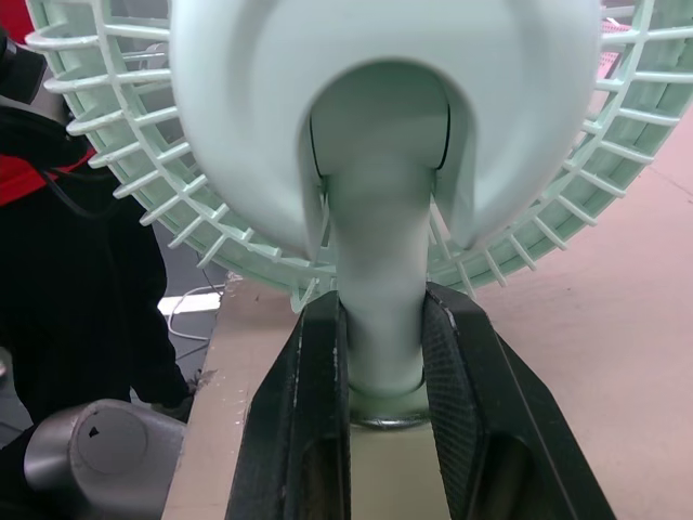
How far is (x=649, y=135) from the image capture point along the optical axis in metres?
0.092

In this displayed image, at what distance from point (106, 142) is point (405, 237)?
69mm

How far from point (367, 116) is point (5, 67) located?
0.269 m

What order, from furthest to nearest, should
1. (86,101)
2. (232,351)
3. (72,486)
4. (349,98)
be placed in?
(72,486)
(232,351)
(86,101)
(349,98)

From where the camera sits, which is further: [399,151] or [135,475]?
[135,475]

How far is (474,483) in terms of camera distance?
6.1cm

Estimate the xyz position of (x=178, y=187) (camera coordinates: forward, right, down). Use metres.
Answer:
(0.096, -0.039, -0.017)

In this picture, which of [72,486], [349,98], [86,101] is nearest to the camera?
[349,98]

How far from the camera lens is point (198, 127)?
57 millimetres

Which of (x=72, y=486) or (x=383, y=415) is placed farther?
(x=72, y=486)

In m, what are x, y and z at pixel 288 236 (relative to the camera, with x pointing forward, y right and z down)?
(0.062, -0.009, -0.004)

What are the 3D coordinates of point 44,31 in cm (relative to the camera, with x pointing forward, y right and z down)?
(8.2, -6.0, -4.5)

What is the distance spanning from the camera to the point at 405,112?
0.201 ft

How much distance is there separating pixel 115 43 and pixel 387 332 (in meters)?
0.078

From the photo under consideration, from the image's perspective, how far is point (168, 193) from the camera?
0.321ft

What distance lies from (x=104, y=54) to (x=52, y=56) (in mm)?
12

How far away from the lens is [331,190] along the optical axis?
0.072m

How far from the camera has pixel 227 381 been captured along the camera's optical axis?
0.739ft

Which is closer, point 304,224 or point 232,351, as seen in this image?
point 304,224

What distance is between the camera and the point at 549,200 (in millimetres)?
101

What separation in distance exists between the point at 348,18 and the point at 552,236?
0.250 ft

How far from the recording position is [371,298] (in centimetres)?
8.1
